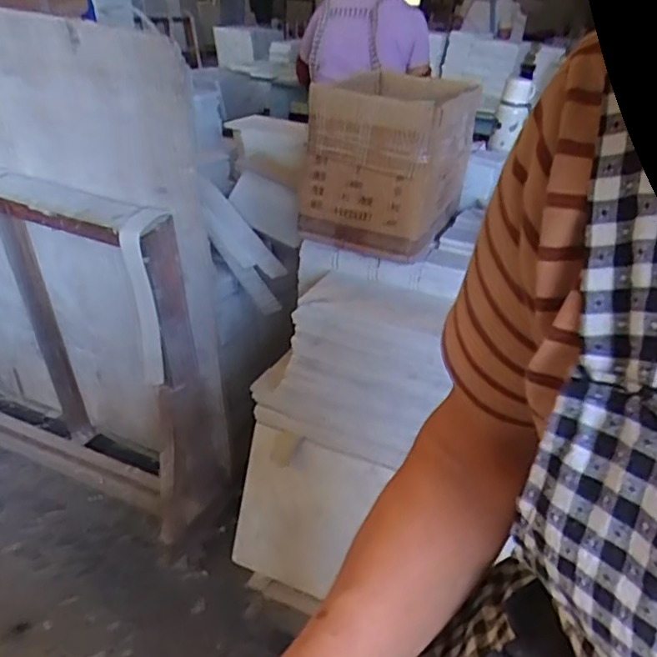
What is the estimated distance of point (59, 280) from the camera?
4.221ft

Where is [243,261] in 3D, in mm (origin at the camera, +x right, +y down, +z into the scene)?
(-179, -142, 1339)

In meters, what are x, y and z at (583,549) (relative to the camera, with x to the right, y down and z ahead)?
(0.095, 0.083, 0.236)

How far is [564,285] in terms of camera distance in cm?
26.6

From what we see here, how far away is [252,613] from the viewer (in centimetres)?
123.7

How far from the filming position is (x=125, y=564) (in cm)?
145.7

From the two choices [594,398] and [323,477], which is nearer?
[594,398]

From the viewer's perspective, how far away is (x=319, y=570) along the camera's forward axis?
1.24 meters

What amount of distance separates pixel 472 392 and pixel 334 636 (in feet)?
0.50

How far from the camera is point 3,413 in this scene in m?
1.73

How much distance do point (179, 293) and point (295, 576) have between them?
59.4cm

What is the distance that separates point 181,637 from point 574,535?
1275mm

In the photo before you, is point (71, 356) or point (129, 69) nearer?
point (129, 69)

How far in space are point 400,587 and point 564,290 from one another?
19.9 centimetres

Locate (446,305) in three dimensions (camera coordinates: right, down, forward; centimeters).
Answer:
(20.5, -4.0, 110.5)

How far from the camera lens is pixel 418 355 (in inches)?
42.24

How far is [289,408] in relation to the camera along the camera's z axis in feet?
3.73

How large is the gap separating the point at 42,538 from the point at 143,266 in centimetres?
87.3

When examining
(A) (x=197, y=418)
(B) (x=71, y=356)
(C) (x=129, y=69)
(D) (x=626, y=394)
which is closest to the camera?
(D) (x=626, y=394)

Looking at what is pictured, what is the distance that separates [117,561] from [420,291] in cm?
94.8

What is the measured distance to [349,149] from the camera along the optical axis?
3.426 feet

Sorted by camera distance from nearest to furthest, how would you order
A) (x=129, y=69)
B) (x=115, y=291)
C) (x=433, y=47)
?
(x=129, y=69)
(x=115, y=291)
(x=433, y=47)
